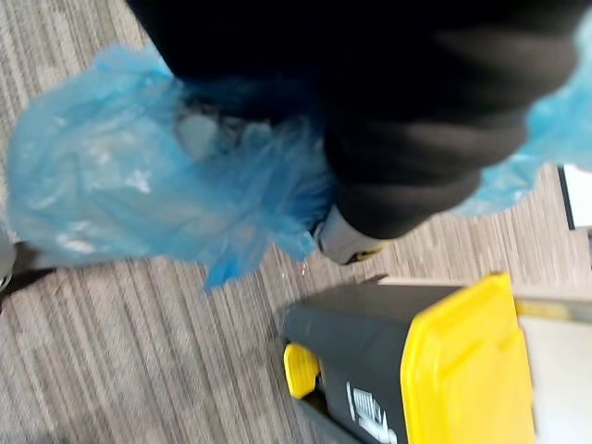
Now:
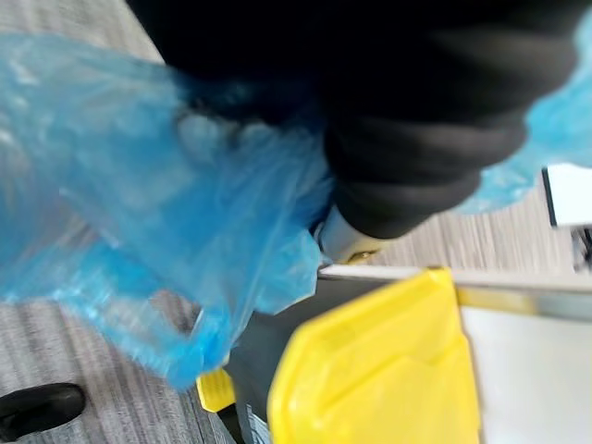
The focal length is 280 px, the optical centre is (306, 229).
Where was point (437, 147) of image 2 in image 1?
on the gripper
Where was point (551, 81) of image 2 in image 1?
on the gripper
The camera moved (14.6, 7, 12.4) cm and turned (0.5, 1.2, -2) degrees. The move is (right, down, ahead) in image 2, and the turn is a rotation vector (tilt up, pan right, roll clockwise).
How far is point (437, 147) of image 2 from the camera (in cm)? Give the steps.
In image 1: it moves with the camera, so can't triangulate
Estimated depth: about 5.0 cm
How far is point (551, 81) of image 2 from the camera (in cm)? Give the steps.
In image 1: it moves with the camera, so can't triangulate
Estimated depth: about 4.3 cm
